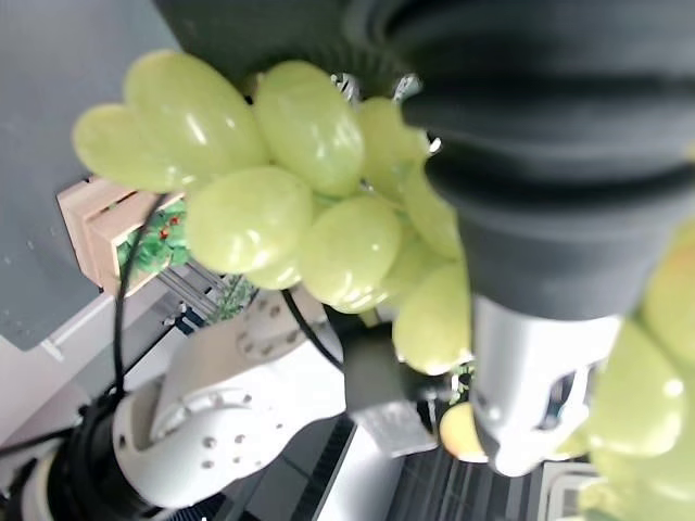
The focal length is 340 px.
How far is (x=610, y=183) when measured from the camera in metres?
0.054

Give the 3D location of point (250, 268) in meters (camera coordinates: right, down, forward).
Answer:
(-0.030, -0.004, 0.099)

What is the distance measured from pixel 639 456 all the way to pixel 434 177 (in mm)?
102

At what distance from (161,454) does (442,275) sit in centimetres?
19.6

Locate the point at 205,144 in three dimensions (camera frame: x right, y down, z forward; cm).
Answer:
(-3.8, -3.5, 8.9)

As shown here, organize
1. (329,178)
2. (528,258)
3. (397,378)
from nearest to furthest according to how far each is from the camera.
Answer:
(528,258), (329,178), (397,378)

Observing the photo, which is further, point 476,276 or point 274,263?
point 274,263

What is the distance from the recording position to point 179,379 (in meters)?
0.207

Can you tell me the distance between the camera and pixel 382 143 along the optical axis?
0.109 m

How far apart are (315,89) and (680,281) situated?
10.7 cm

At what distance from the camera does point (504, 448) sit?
0.319 feet

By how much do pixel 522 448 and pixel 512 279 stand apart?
0.187ft

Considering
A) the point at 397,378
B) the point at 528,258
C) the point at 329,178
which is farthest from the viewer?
the point at 397,378

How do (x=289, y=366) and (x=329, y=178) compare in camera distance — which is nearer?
(x=329, y=178)

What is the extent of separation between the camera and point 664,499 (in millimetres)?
101

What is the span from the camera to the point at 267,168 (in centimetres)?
9.7

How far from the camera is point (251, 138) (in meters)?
0.093

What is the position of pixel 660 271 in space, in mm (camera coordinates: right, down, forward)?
(80, -3, 90)

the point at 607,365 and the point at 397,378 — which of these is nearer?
the point at 607,365

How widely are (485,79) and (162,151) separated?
0.275ft

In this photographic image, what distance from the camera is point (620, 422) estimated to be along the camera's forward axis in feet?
0.326

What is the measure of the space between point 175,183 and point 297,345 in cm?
11.3

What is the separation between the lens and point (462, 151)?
0.063 m
